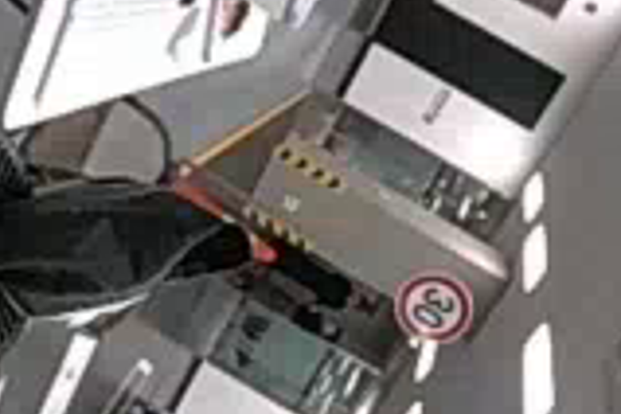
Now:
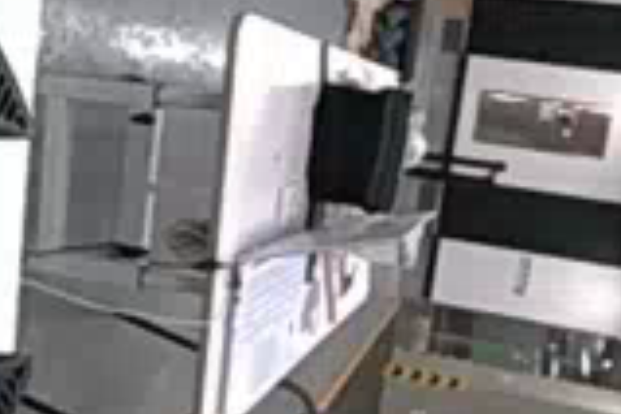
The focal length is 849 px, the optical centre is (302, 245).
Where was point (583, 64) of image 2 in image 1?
out of view
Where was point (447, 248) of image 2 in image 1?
[375, 53]
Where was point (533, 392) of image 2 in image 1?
[405, 217]
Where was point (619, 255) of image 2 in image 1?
[532, 118]
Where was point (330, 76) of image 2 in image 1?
out of view
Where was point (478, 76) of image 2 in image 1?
out of view
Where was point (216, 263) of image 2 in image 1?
out of view
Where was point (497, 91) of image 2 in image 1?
out of view
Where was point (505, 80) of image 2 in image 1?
out of view
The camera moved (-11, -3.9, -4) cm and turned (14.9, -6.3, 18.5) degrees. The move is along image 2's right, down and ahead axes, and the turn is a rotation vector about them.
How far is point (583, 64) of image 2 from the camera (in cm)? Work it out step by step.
Match in image 1: out of view, so can't triangulate
Depth by eye ≈ 873.1 cm
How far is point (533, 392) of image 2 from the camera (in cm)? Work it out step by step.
Match in image 1: (405, 217)
Lens distortion: small
With the camera's turn undone = (405, 217) rotated by (-14.9, 6.3, -18.5) degrees = (525, 390)
Disparity in x = 525 - 533 = -8 px, too small to triangulate
Depth by eye ≈ 762.4 cm
